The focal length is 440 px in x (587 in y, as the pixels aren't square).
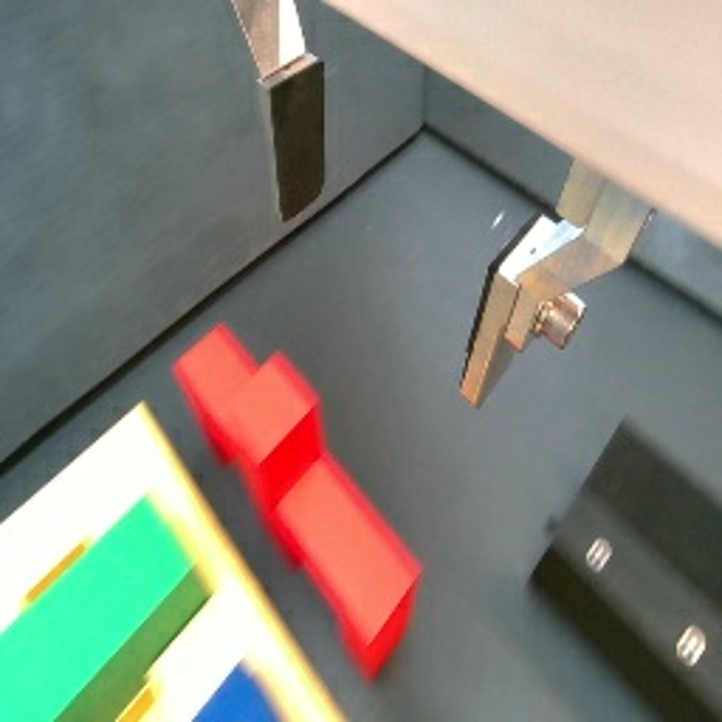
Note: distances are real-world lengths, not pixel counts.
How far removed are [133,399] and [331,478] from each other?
186mm

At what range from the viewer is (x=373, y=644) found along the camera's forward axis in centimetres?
18.7

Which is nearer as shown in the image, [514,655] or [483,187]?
[514,655]

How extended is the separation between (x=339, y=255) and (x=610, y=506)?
248 millimetres

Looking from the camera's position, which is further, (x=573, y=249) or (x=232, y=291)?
(x=232, y=291)

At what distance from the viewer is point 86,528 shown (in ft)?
0.716

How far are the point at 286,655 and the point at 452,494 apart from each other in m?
0.133

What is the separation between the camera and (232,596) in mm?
201

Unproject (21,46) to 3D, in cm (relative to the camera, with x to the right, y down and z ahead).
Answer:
(-22.0, -15.9, 29.2)

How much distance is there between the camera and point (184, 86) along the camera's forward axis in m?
0.344

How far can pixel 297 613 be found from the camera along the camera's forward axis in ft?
0.814

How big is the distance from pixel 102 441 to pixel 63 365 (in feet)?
0.315

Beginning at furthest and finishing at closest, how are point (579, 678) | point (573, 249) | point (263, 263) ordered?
point (263, 263) → point (579, 678) → point (573, 249)

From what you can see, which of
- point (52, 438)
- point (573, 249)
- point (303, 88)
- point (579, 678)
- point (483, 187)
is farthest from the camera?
point (483, 187)

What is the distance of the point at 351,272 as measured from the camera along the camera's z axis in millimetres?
376

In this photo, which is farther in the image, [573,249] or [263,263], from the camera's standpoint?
[263,263]

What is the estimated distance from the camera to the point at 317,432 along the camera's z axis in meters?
0.206

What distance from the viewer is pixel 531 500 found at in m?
0.275

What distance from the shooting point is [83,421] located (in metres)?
0.314

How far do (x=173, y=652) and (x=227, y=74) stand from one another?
1.057ft

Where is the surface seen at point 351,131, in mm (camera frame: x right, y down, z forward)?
(-1, -167, 421)

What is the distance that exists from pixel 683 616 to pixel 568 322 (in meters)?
0.210

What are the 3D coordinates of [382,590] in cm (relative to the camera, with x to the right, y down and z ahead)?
(1.3, 7.2, 18.7)
